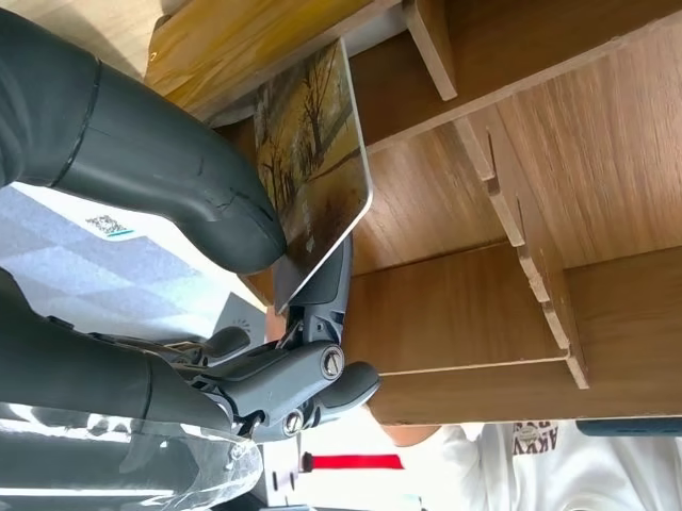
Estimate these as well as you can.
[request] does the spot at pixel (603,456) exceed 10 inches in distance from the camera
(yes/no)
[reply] Yes
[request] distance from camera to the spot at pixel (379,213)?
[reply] Close to 8.6 inches.
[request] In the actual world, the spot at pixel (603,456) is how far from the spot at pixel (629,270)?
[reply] Somewhere around 23.3 inches.
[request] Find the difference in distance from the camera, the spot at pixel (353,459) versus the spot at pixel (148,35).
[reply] Roughly 54.4 inches farther from the camera.
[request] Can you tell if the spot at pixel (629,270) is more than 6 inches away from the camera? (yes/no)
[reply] Yes
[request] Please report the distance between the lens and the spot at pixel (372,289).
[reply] Its depth is about 9.6 inches.
